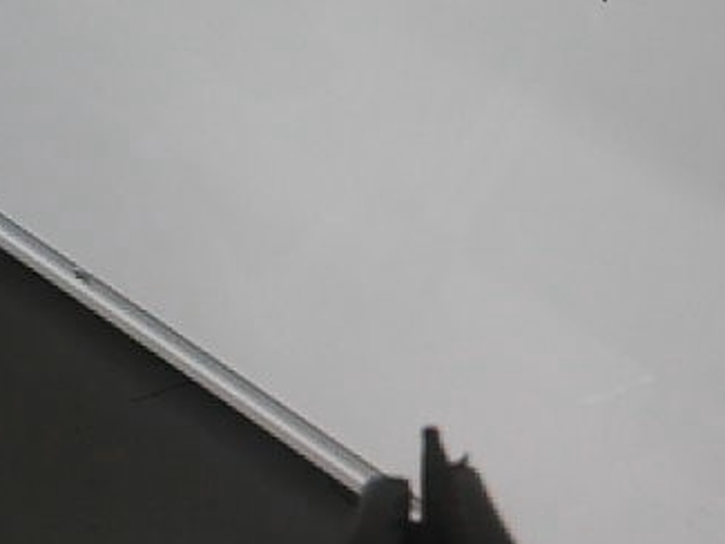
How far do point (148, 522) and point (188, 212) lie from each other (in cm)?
70.9

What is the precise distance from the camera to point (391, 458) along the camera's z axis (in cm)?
49.0

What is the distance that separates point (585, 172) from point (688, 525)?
14.5 centimetres

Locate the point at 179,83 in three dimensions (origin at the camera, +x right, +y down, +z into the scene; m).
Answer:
(-0.079, -0.082, 0.478)

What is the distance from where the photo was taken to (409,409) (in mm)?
475

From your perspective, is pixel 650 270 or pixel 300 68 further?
pixel 300 68

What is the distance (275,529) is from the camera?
1.13 meters

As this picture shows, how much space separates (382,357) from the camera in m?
0.47

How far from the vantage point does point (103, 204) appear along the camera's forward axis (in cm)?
52.4

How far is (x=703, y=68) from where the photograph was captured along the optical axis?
363 mm

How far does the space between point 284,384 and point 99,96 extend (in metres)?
0.15

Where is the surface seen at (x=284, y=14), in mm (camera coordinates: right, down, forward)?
(-31, -103, 440)

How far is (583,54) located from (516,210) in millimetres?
66

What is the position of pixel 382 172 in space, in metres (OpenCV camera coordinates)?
(0.008, -0.040, 0.441)

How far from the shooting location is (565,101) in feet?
1.28

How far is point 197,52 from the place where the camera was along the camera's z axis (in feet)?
1.53

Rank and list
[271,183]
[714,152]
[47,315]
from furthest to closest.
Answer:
[47,315] → [271,183] → [714,152]

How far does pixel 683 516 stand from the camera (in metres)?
0.42

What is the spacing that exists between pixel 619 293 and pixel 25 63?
0.29m

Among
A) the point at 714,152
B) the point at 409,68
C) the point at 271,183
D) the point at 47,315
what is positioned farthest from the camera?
the point at 47,315

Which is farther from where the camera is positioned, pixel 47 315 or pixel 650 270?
pixel 47 315

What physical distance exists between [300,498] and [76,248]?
2.134 feet
